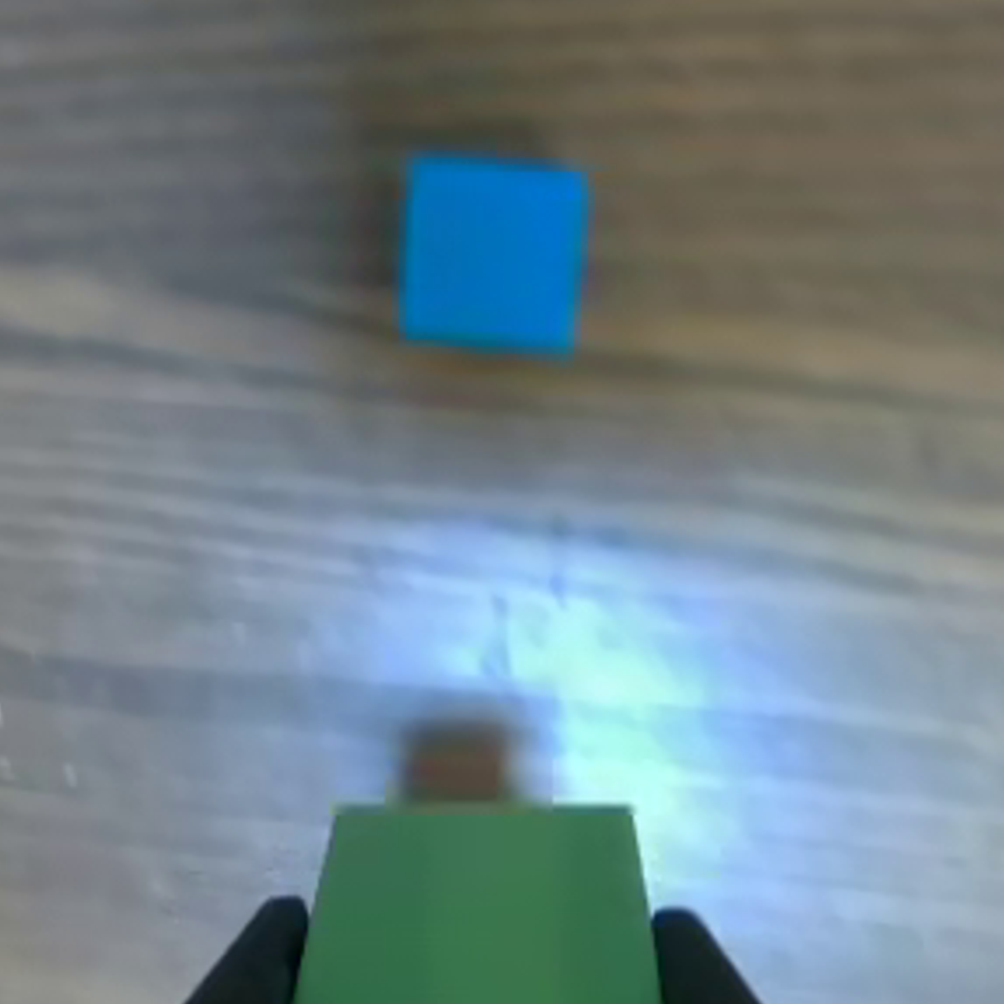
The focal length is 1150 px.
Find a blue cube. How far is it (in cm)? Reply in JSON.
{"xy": [491, 250], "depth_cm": 17.2}
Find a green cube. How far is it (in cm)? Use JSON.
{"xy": [470, 928], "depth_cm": 8.6}
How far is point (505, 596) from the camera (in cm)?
21.6
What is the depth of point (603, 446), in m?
0.207
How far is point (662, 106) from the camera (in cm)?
19.1
